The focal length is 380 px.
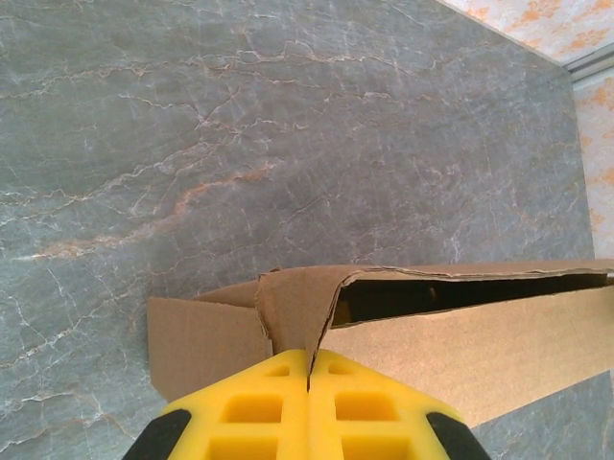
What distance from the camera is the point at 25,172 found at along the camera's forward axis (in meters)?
0.22

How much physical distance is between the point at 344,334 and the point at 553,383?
13.9 cm

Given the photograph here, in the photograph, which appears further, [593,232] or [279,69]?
[593,232]

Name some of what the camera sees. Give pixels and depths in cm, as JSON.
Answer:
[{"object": "paper box", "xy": [480, 356], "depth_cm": 15.2}]

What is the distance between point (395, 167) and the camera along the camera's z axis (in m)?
0.39

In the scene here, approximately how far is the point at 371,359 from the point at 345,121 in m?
0.28

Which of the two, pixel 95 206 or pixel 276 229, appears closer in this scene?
pixel 95 206

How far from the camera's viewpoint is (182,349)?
0.635ft

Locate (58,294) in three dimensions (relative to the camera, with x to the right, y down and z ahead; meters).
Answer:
(-0.145, 0.038, 0.222)

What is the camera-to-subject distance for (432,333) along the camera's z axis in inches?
5.34

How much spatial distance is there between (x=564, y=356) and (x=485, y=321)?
7.6cm

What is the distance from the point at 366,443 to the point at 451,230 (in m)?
0.40

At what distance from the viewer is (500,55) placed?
52.6 cm

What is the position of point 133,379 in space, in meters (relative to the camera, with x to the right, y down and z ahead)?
(-0.107, 0.094, 0.237)

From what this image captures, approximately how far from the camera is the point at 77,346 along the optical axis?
0.22 meters

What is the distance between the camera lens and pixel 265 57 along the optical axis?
318mm

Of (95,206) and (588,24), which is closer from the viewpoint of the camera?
(95,206)

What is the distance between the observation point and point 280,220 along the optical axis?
307 mm
